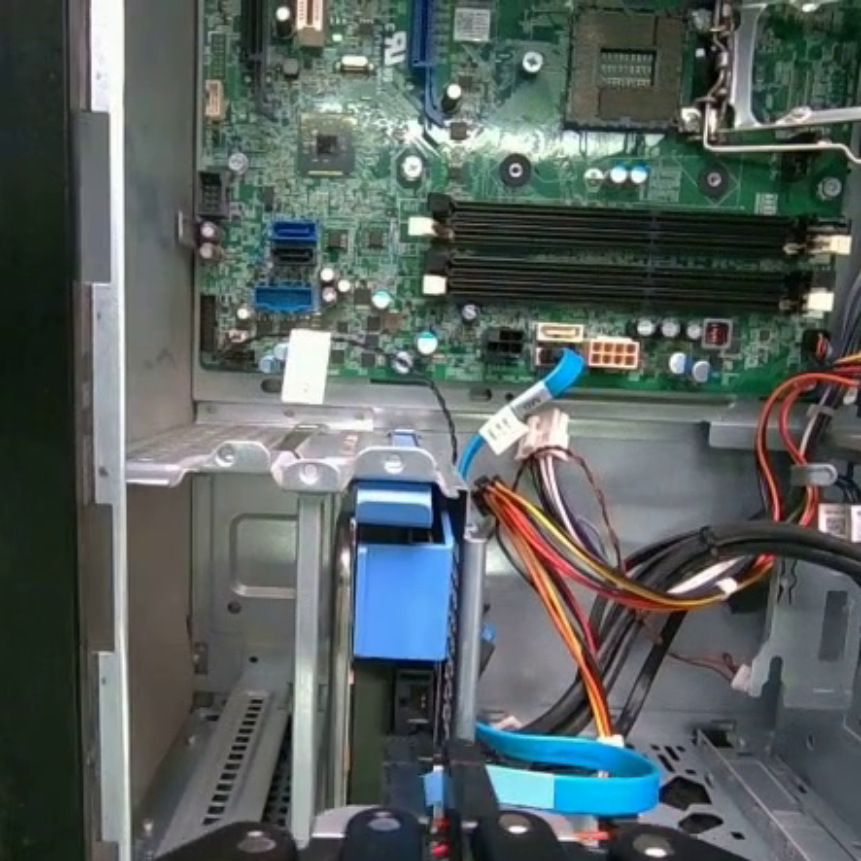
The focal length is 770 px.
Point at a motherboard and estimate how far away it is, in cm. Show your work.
Position in the image: (473, 189)
Endpoints: (196, 178), (841, 203)
Size in the image = √((841 - 196)² + (203 - 178)²) = 645 px
True size ≈ 24.3 cm
Distance = focal length · true size / size in the image = 770 · 24.3 / 645 = 29.0 cm
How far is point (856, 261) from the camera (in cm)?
29.6
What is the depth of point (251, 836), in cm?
10.7
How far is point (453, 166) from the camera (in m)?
0.288
